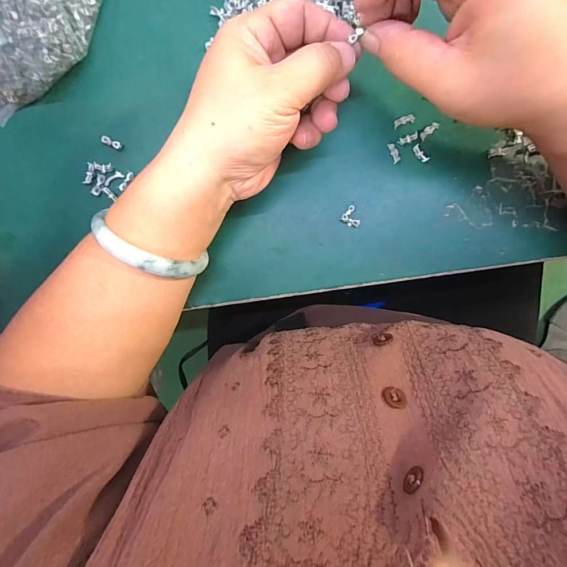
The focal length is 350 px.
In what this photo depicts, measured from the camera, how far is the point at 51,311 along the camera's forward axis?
201 mm

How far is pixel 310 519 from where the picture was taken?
0.146 m

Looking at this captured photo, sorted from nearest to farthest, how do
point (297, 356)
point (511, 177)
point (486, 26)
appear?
1. point (486, 26)
2. point (297, 356)
3. point (511, 177)

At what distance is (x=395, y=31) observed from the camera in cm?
17.3

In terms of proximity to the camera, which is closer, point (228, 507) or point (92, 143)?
point (228, 507)

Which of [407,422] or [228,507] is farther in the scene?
[407,422]

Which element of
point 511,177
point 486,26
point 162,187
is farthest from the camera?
point 511,177

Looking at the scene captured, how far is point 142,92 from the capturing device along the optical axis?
251mm

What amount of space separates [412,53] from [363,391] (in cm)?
17.0

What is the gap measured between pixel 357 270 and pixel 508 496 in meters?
0.146

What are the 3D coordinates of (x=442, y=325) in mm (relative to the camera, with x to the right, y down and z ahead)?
(106, 28, 236)

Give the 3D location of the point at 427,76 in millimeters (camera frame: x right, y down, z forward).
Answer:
(69, -98, 168)

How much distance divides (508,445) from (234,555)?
130 mm

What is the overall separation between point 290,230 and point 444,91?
0.399ft

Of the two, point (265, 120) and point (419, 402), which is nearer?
point (265, 120)

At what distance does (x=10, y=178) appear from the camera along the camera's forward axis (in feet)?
0.852

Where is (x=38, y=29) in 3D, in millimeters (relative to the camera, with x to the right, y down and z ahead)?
(-153, -159, 221)

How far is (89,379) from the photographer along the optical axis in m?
0.206

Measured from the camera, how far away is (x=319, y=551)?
139 millimetres

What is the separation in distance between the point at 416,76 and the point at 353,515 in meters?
0.202

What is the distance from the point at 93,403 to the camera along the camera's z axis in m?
0.204

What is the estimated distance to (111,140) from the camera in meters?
0.250
